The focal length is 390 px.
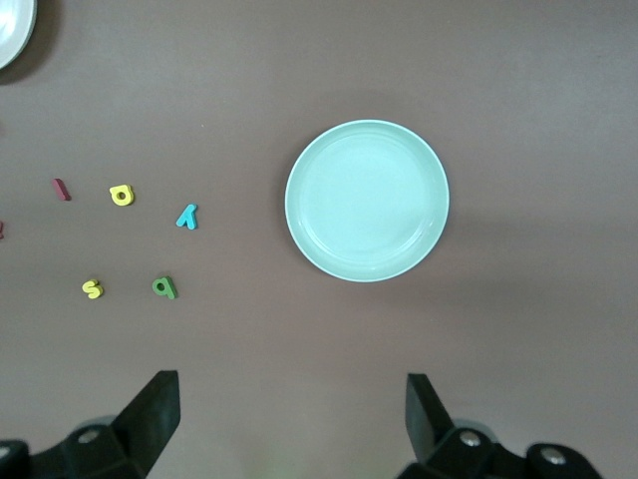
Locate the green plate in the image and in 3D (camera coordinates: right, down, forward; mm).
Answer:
(368, 201), at (59, -50, 487)

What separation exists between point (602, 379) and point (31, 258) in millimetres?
824

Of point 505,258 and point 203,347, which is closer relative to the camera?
point 505,258

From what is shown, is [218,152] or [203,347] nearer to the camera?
[218,152]

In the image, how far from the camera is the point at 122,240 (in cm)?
51.0

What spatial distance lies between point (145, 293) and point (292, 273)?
0.207 metres

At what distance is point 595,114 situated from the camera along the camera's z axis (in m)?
0.461

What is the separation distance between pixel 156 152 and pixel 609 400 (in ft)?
2.389

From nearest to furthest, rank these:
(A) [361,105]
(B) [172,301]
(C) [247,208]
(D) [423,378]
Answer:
(D) [423,378], (A) [361,105], (C) [247,208], (B) [172,301]

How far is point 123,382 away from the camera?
1.874 ft

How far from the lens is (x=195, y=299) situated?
0.532 metres

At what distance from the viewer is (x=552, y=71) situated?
44.8cm

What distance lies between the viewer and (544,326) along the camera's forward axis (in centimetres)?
53.6

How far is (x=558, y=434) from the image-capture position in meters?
0.585

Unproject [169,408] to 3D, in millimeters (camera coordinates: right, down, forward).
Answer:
(-57, 63, 143)

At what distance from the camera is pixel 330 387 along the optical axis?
0.568 metres

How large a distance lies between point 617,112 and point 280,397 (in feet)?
1.907

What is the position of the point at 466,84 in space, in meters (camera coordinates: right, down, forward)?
(0.171, -0.185, 0.453)
